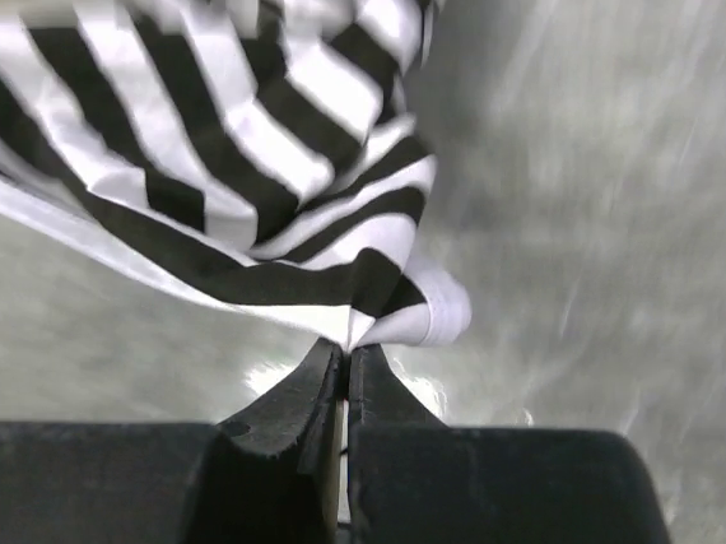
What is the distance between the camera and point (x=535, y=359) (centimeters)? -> It's roughly 27.4 centimeters from the lens.
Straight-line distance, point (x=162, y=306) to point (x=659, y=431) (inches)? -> Roughly 12.4 inches.
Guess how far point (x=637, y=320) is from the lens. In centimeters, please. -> Around 25.8 centimeters.
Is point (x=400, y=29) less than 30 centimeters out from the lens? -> yes
